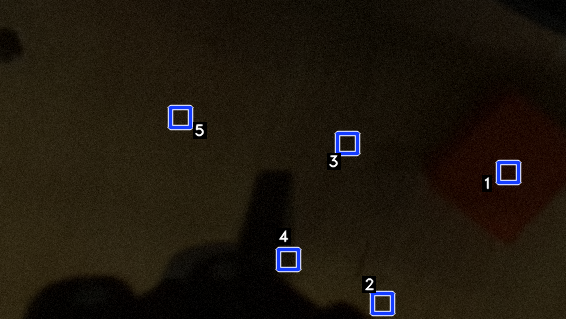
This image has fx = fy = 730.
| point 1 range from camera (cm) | 18.0 |
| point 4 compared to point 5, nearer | point 4 |
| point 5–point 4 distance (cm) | 6.7 |
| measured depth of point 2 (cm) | 21.4 |
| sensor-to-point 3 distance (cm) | 19.9 |
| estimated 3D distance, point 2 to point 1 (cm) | 5.9 |
